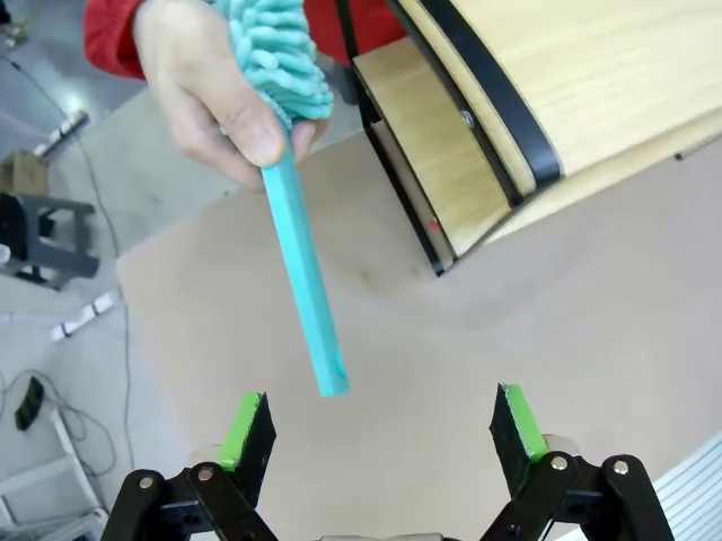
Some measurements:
<question>How far away from the viewer does the teal duster at column 300, row 248 sit, in millimetres? Roughly is fine.</question>
<answer>196</answer>
<question>How far away from the viewer does the point at column 457, row 220 sit, in millimetres? Roughly is fine.</question>
<answer>312</answer>
<question>How far away from the viewer does the point at column 370, row 221 sit, in millimetres? Roughly is fine.</question>
<answer>481</answer>
<question>How far away from the viewer does the point at column 548, row 334 sit, in millimetres? Roughly is fine.</question>
<answer>451</answer>
